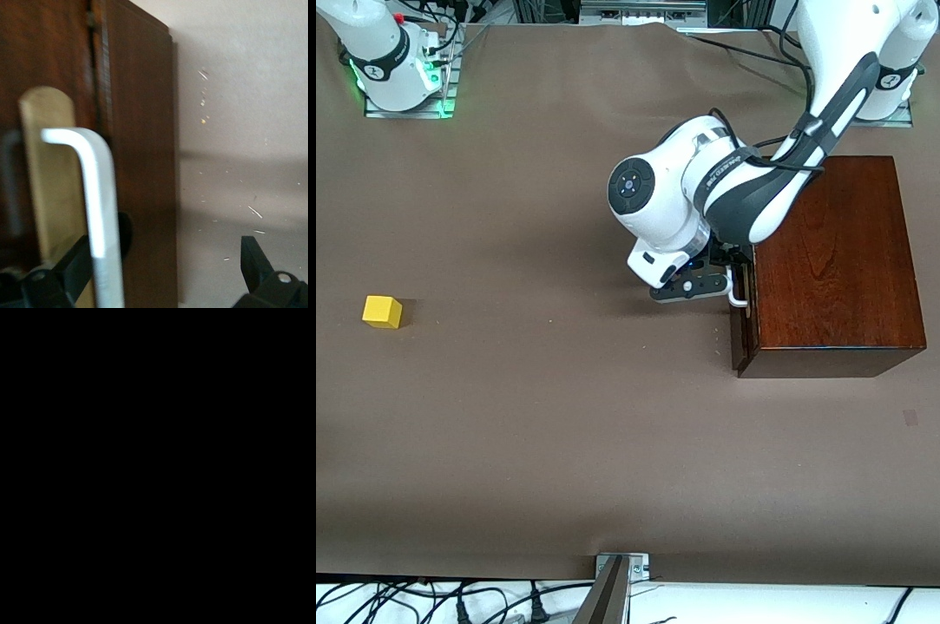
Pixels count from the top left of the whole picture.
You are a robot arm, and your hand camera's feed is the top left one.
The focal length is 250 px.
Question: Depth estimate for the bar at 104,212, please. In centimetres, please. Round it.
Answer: 13 centimetres

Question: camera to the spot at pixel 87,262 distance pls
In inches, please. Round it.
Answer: 6 inches

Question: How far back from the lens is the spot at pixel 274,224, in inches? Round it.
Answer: 9 inches

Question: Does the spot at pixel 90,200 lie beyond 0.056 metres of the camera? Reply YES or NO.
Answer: YES

